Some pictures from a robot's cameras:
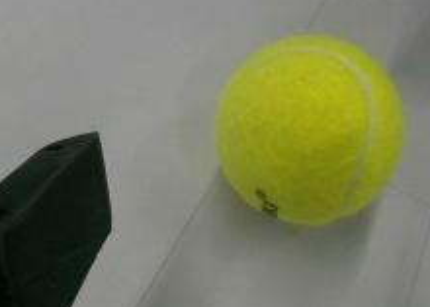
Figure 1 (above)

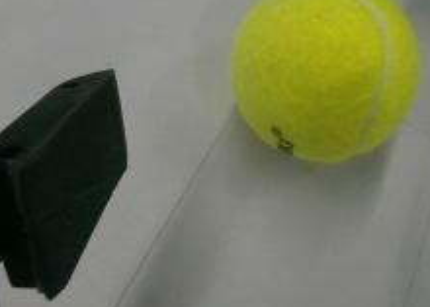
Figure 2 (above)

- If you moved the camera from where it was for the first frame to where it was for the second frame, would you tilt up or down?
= down
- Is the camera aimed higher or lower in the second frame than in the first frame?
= lower
